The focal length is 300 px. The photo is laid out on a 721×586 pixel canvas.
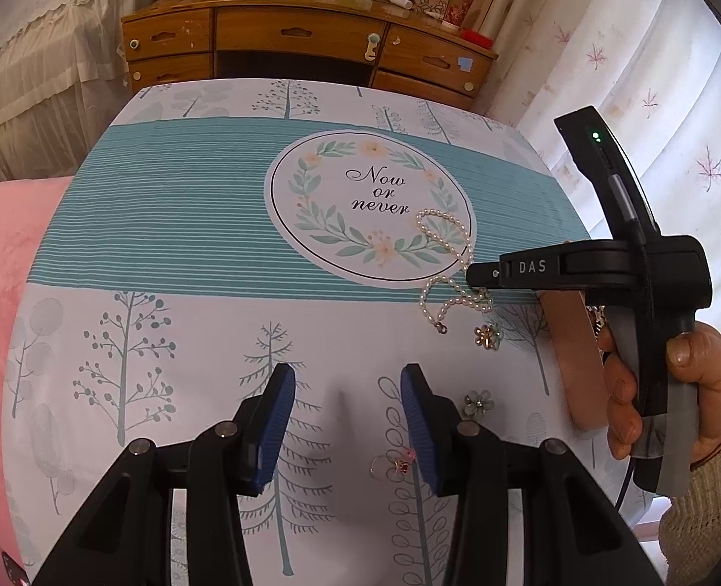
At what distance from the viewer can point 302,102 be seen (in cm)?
33.1

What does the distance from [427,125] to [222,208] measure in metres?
0.300

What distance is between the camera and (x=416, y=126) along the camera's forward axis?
0.360 m

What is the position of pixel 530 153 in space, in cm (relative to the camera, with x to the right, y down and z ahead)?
(30.2, -24.2, 43.2)

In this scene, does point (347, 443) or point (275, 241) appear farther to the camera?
point (275, 241)

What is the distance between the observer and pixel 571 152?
0.123 m

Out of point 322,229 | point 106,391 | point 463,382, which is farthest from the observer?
point 322,229

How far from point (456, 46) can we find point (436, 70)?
10.9cm

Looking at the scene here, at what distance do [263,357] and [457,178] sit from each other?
28.1cm

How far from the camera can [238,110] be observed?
0.299 metres

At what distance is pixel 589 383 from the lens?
7.64 inches

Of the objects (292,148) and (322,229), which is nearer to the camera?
(322,229)

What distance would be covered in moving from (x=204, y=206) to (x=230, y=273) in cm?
7.3

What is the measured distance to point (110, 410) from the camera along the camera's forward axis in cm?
13.4

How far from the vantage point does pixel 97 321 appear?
0.156 metres

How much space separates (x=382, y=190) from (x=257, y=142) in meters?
0.140

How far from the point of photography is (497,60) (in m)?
0.668

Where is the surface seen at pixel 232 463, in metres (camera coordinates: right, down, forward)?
(-0.035, 0.047, 0.068)

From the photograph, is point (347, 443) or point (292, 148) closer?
point (347, 443)

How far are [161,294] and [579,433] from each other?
0.364 metres

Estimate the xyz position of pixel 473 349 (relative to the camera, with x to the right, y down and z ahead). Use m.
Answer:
(0.086, 0.043, 0.218)

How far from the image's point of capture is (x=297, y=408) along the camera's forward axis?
0.560ft

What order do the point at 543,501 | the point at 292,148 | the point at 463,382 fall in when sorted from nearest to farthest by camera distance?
the point at 543,501 → the point at 463,382 → the point at 292,148
